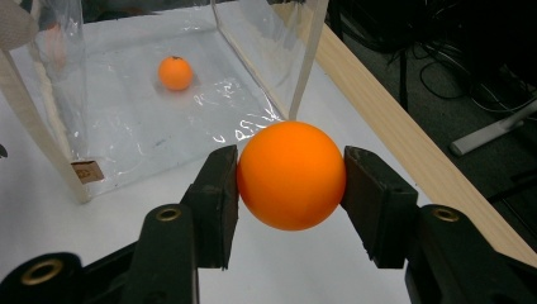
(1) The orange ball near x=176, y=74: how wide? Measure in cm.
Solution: Close to 4.0 cm.
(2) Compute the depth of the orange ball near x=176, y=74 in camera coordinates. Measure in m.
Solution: About 0.332 m from the camera.
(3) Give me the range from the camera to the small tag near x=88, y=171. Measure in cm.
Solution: I'd say 23.7 cm.
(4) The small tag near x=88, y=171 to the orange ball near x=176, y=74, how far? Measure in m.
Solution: I get 0.153 m.
